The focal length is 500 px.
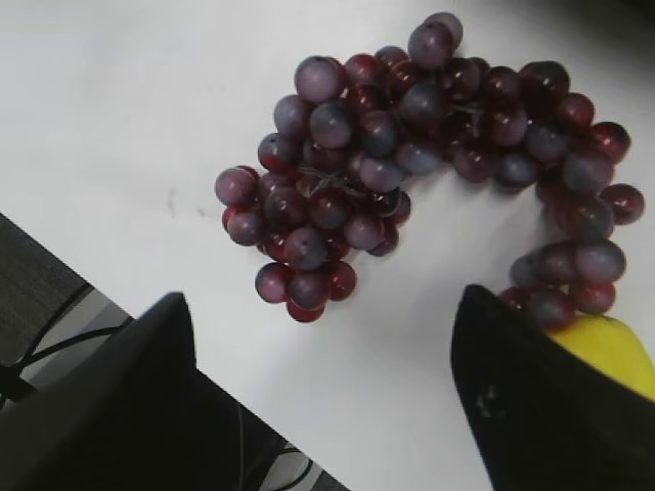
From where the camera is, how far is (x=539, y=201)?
230 mm

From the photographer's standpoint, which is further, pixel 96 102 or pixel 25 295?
pixel 25 295

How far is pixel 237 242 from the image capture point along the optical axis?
0.231 meters

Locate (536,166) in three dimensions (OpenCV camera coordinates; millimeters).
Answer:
(86, -25, 209)

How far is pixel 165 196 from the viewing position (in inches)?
10.64

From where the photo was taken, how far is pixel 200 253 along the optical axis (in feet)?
0.891

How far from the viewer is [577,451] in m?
0.068

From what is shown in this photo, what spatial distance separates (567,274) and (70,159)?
0.839ft

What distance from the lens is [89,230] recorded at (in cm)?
28.4

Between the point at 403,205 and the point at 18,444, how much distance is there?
18.6 cm

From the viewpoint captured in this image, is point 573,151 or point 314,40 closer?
point 573,151

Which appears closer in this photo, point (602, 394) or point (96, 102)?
point (602, 394)

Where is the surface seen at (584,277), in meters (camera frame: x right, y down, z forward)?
(0.097, 0.019, 0.193)

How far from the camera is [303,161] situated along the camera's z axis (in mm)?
214

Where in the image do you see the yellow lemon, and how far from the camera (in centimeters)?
[609,353], 18.9 centimeters

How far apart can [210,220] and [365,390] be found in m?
0.121

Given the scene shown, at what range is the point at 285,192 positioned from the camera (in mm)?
209

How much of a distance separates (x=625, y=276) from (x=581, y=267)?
55 millimetres
